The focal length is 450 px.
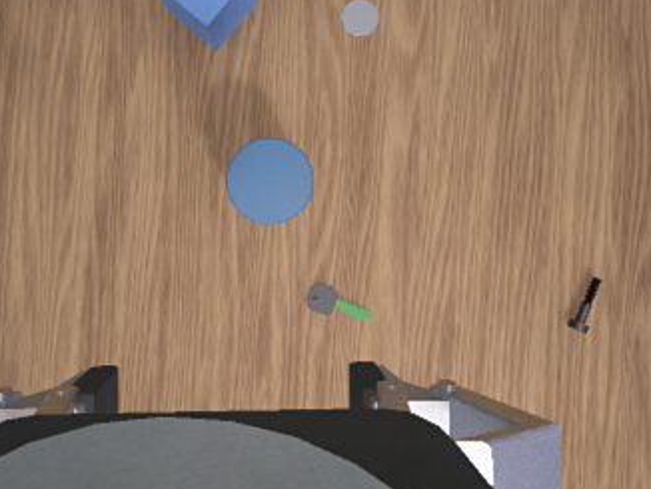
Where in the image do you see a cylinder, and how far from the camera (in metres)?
(270, 180), 0.241 metres

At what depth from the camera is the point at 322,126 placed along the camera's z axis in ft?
0.960

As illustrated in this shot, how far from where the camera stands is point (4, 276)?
0.912ft

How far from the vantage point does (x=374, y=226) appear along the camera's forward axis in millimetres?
302

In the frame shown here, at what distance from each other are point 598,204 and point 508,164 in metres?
0.065

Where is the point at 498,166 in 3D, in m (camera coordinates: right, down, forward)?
(0.112, -0.053, 0.308)

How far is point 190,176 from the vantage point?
286mm

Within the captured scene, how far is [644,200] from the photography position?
1.053 feet

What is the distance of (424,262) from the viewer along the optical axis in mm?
308

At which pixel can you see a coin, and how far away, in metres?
(360, 18), 0.287 metres

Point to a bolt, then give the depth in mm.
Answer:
[586, 306], 314 mm

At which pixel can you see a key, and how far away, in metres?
(330, 302), 0.301 metres

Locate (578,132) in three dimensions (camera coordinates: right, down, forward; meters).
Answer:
(0.165, -0.076, 0.312)

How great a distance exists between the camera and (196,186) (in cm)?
28.7

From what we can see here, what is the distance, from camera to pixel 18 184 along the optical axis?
27.4 centimetres
